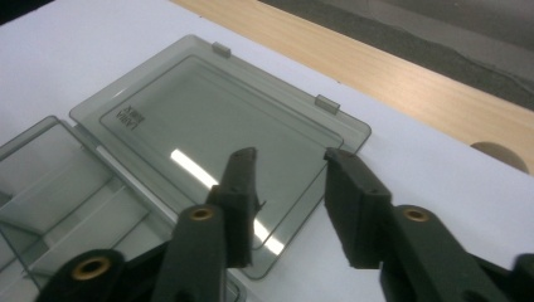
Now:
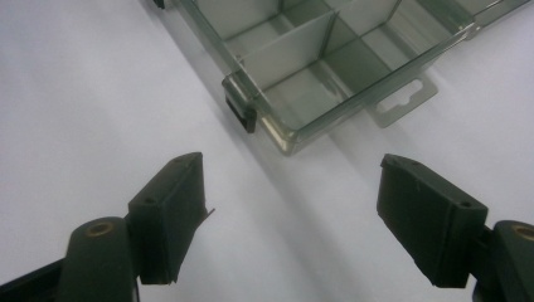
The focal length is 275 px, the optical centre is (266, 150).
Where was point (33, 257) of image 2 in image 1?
out of view
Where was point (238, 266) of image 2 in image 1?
out of view
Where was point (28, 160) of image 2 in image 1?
out of view
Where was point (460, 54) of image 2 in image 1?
[280, 266]
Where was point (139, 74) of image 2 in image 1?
out of view
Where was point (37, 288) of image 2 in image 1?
on the gripper
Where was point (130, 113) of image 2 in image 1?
out of view
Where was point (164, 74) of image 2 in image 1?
out of view
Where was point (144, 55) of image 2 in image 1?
out of view
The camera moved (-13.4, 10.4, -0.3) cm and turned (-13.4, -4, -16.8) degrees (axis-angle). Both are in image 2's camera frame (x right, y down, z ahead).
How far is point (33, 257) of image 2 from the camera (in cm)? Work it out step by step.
In image 1: out of view, so can't triangulate
Estimated depth ≈ 14.4 cm
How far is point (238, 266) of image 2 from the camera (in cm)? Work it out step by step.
In image 1: out of view, so can't triangulate
Estimated depth ≈ 14.5 cm
